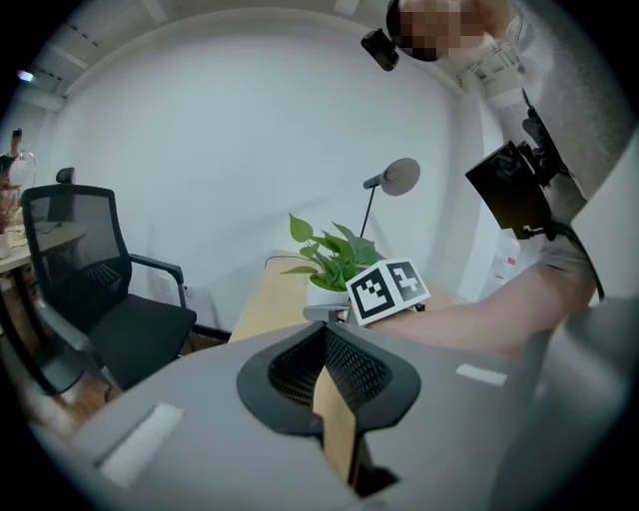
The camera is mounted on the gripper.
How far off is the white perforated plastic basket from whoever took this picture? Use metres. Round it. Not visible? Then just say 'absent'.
absent
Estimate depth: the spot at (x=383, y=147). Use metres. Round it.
0.78
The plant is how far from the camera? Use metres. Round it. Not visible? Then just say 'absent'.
0.27
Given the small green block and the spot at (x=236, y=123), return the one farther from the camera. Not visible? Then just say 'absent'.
absent
